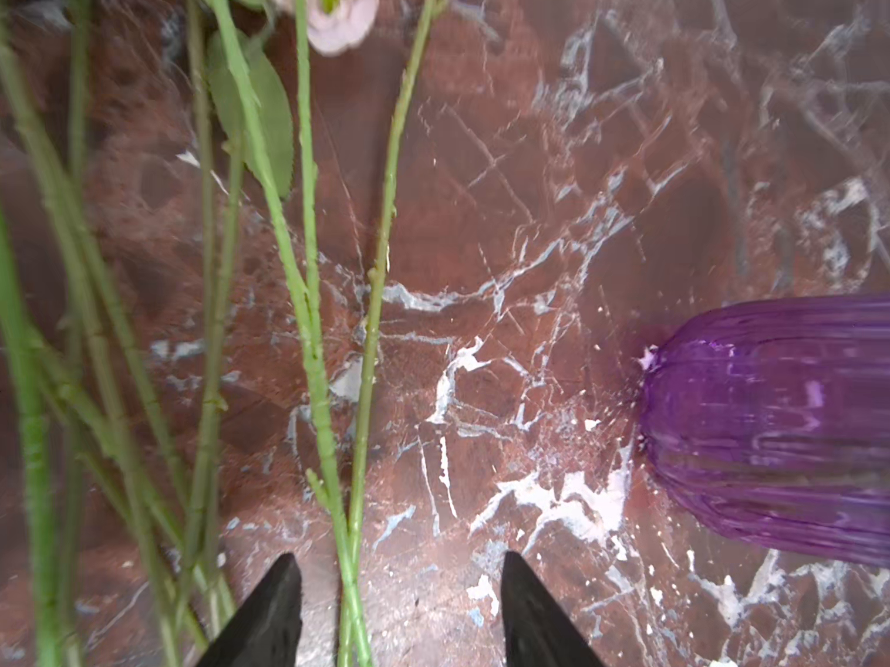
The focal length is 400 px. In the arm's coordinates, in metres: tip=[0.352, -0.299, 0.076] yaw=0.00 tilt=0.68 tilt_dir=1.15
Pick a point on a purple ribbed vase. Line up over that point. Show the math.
Purple ribbed vase: at (802, 421)
Going straight down, the gripper lands at: (346, 516)
Gap right in the picture ≈ 0.158 m
Gap up in the picture ≈ 0.033 m
Picture right, in the arm's axes = (cos(yaw), sin(yaw)) = (cos(0.00), sin(0.00)) = (1.000, 0.000)
Picture up, in the arm's axes = (-sin(yaw), cos(yaw)) = (0.000, 1.000)
Move = gap right * picture right + gap up * picture up = 0.158 * (1.000, 0.000) + 0.033 * (0.000, 1.000) = (0.158, 0.033) m
Target = tip + move = (0.352, -0.299) + (0.158, 0.033) = (0.510, -0.266) m
Distance to move = sqrt(0.158^2 + 0.033^2) = 0.161 m
Lined up before moving (within 0.02 m)? 0.161 >= 0.02, so no
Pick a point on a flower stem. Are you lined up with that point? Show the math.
Flower stem: at (376, 277)
Going straight down, the gripper lands at: (346, 516)
Gap right in the picture ≈ 0.009 m
Gap up in the picture ≈ 0.087 m
Picture right, in the arm's axes = (cos(yaw), sin(yaw)) = (cos(0.00), sin(0.00)) = (1.000, 0.000)
Picture up, in the arm's axes = (-sin(yaw), cos(yaw)) = (0.000, 1.000)
Move = gap right * picture right + gap up * picture up = 0.009 * (1.000, 0.000) + 0.087 * (0.000, 1.000) = (0.009, 0.087) m
Target = tip + move = (0.352, -0.299) + (0.009, 0.087) = (0.361, -0.212) m
Distance to move = sqrt(0.009^2 + 0.087^2) = 0.087 m
Lined up (within 0.02 m)? 0.087 >= 0.02, so no
